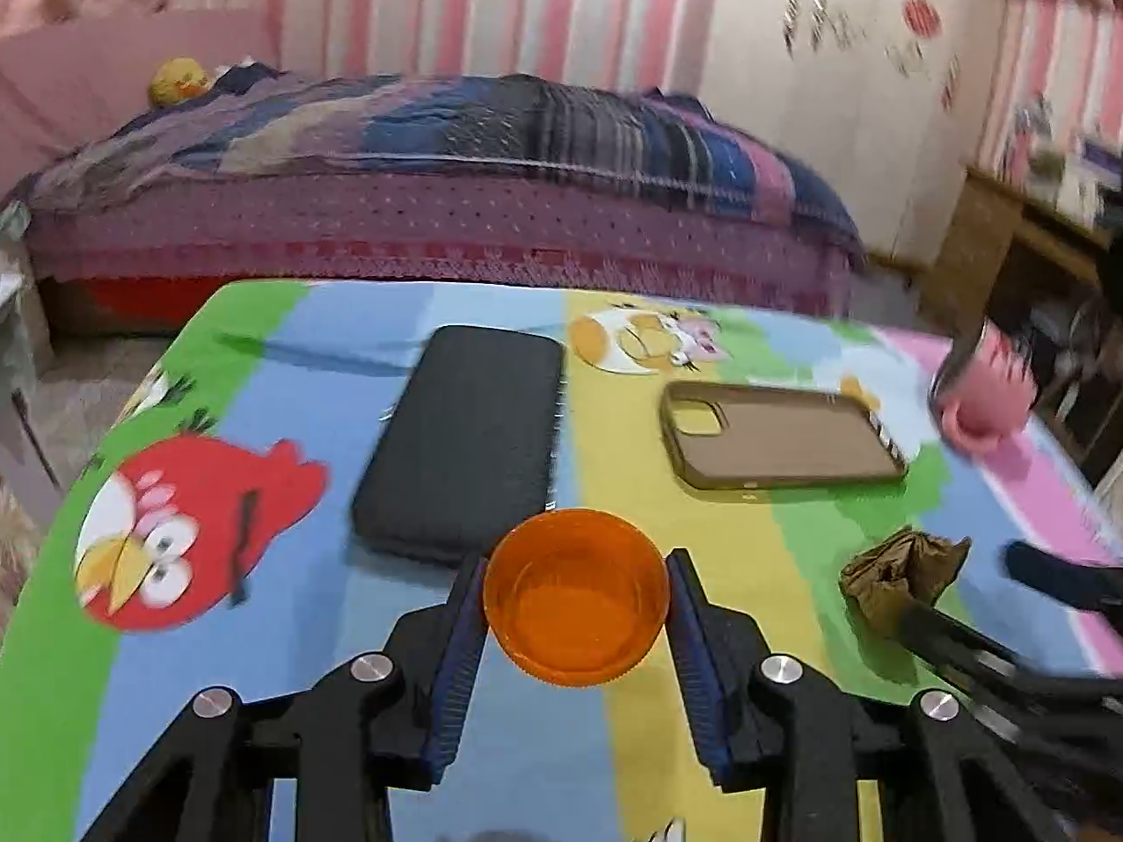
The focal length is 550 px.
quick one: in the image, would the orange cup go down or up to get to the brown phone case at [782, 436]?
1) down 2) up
2)
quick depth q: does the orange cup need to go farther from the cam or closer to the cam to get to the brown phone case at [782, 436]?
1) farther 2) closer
1)
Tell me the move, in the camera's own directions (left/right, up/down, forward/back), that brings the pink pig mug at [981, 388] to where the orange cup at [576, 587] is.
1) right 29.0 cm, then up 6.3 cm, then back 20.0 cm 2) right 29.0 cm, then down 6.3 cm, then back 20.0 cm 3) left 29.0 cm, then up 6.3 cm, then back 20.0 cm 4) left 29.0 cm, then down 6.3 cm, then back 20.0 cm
4)
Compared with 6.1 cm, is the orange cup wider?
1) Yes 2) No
2)
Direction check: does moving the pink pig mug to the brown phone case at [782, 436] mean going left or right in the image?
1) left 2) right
1)
